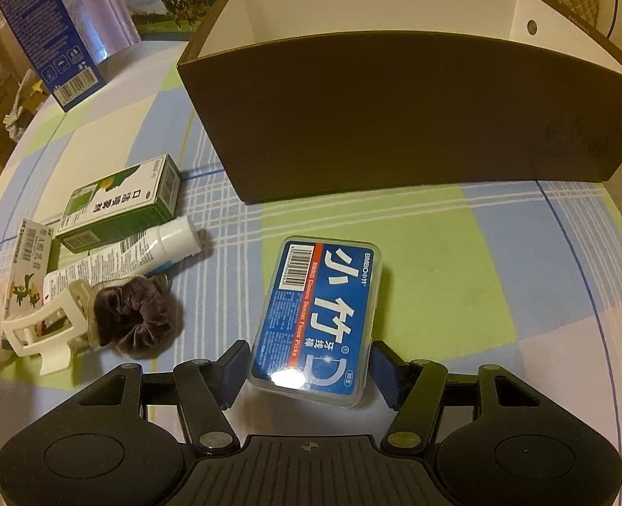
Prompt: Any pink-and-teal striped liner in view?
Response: no

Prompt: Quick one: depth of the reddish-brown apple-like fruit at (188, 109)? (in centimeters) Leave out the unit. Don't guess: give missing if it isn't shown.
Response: missing

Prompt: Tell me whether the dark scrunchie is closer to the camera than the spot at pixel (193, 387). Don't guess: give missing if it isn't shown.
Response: no

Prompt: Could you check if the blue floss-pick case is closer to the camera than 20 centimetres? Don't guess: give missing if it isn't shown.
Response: yes

